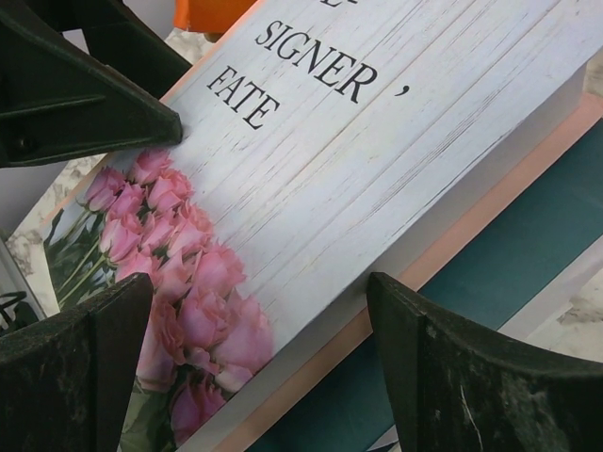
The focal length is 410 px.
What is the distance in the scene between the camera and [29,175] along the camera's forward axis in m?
0.69

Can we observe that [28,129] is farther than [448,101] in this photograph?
Yes

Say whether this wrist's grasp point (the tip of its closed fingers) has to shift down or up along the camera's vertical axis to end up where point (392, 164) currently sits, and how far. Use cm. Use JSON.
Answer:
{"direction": "up", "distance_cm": 3.9}

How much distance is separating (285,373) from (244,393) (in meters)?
0.02

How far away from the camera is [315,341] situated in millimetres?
134

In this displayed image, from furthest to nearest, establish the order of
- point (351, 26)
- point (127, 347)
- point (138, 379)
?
1. point (351, 26)
2. point (138, 379)
3. point (127, 347)

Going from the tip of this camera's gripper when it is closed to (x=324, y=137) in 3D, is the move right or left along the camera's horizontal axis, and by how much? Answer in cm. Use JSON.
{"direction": "right", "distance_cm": 2.5}

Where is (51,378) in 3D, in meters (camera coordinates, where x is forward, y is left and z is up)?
(0.077, 0.050, -0.030)

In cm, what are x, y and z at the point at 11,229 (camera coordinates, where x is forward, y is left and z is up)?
(71.8, 53.7, -0.6)

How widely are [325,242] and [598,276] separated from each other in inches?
12.57

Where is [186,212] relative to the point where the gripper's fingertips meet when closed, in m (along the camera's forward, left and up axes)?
(0.011, 0.029, 0.025)

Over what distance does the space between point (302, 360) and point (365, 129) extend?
0.08 meters

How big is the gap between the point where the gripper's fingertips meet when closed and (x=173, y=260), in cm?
3.2

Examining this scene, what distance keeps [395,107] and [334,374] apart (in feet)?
0.33

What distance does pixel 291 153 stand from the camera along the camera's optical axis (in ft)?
0.49

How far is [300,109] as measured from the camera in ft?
0.52

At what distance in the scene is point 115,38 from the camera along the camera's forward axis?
0.731ft

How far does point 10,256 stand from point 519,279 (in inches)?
30.11

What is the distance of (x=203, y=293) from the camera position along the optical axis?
0.14 meters

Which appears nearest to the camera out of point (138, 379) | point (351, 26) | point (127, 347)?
point (127, 347)

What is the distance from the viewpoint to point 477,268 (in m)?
0.15

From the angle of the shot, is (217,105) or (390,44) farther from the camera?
(217,105)

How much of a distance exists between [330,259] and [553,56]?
9.0 centimetres

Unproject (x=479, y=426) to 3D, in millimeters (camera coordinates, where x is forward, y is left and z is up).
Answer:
(72, -31, -35)

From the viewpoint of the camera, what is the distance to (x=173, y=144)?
7.07 inches

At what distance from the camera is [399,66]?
146mm
